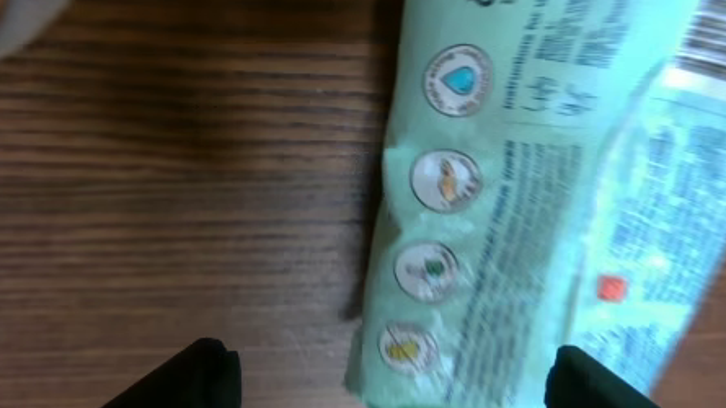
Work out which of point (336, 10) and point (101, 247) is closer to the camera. Point (336, 10)
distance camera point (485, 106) About 93mm
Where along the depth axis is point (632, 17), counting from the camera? About 87mm
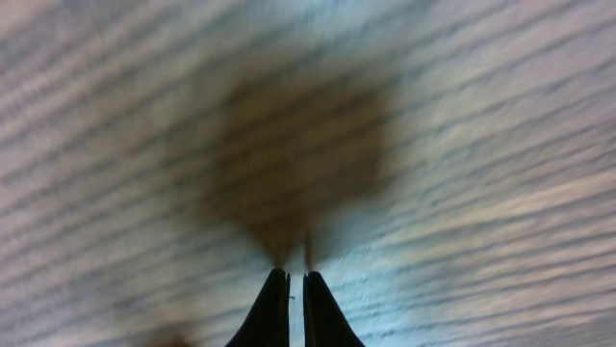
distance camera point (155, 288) About 106mm
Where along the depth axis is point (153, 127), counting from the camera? About 91mm
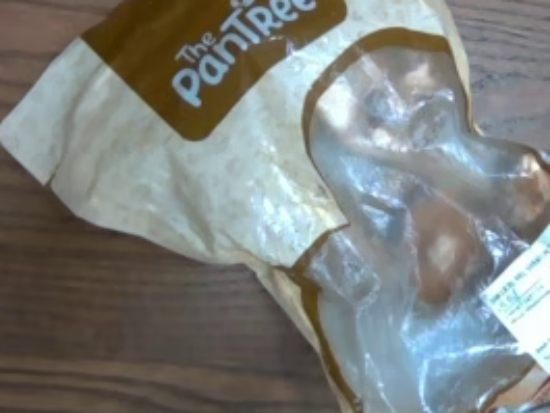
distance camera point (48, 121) About 235mm
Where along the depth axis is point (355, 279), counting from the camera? About 213mm
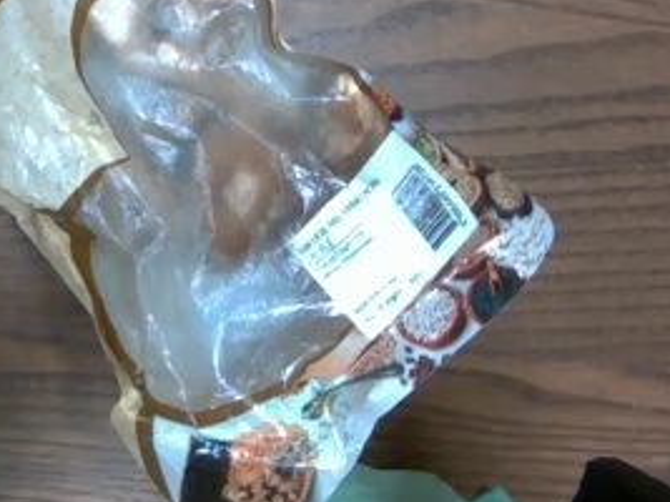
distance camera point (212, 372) About 226mm
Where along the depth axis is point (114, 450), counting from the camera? About 258mm
